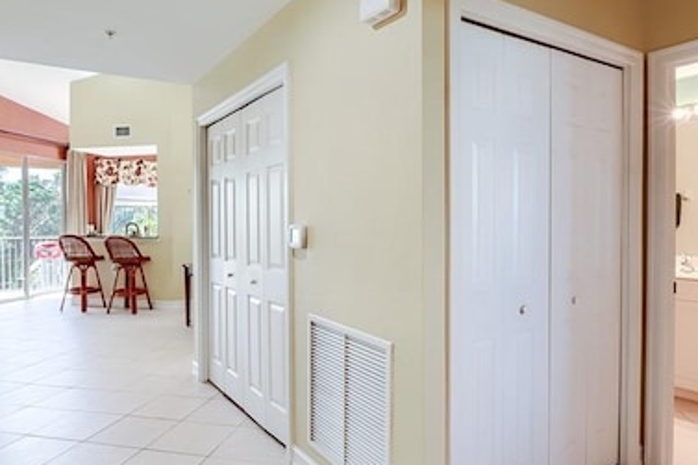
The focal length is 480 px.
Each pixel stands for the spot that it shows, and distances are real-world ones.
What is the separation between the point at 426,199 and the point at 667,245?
1.51 m

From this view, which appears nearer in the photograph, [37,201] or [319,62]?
[319,62]

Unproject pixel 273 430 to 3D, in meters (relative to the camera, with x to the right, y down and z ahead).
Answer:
(-0.44, 1.14, 2.79)

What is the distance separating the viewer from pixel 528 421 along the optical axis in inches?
82.2

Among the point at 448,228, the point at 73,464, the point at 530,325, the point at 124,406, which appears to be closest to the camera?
the point at 448,228

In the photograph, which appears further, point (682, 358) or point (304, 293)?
point (682, 358)

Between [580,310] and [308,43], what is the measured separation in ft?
5.91

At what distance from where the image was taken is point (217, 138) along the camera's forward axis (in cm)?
353

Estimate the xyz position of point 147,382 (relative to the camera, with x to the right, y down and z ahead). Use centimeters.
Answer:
(-162, 120, 385)

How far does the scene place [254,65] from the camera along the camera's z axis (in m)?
2.86

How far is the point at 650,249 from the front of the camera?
8.01 ft

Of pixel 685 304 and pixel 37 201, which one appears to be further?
pixel 37 201

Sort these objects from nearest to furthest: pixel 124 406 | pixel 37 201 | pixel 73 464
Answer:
pixel 73 464 < pixel 124 406 < pixel 37 201

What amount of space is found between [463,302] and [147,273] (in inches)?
262

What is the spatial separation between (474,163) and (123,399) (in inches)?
120

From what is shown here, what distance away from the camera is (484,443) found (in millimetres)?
1920

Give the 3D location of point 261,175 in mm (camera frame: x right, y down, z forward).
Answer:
(-518, -340, 2843)

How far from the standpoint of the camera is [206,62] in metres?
3.36

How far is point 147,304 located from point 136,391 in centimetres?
402

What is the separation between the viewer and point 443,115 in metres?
1.71

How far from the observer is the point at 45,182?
8135mm

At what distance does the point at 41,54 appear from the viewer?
3120mm

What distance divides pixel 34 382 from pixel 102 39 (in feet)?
8.95
